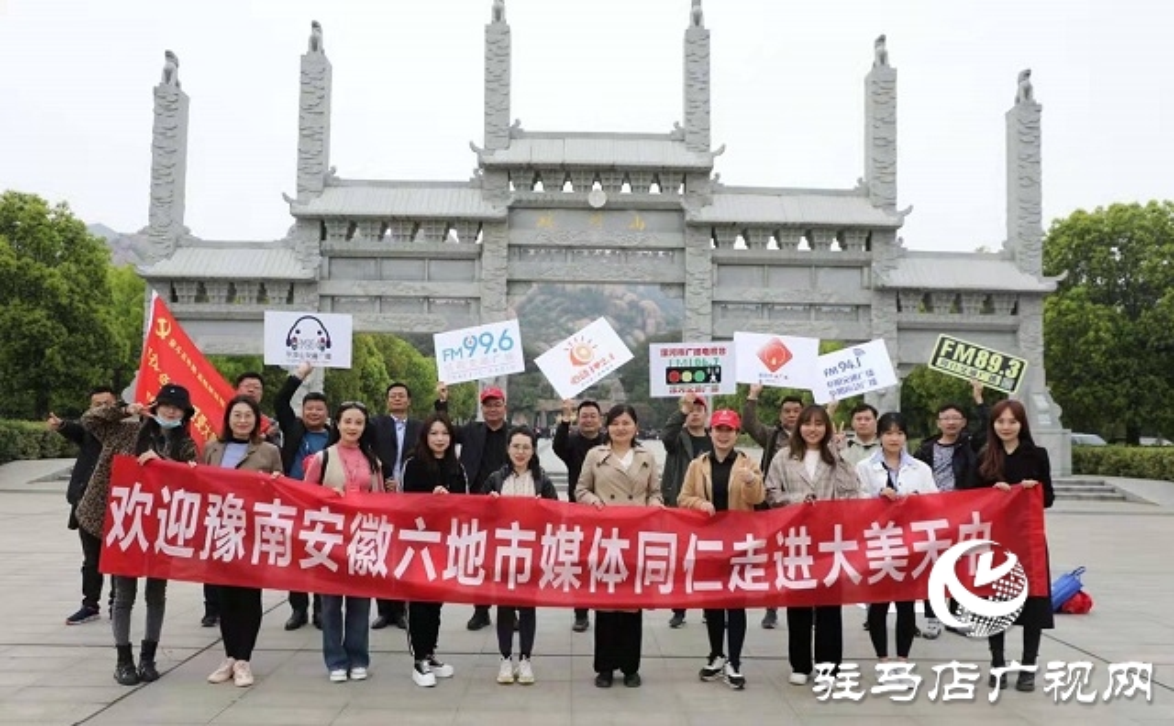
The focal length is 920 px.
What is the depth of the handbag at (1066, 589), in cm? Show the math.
Endpoints: (1051, 601), (1085, 568)
Physical span ~ 41.2 cm
Apparent span = sqrt((1085 - 1051)**2 + (601 - 568)**2) = 47 px
Depth = focal length * physical span / apparent span = 920 * 41.2 / 47 = 806.5 cm
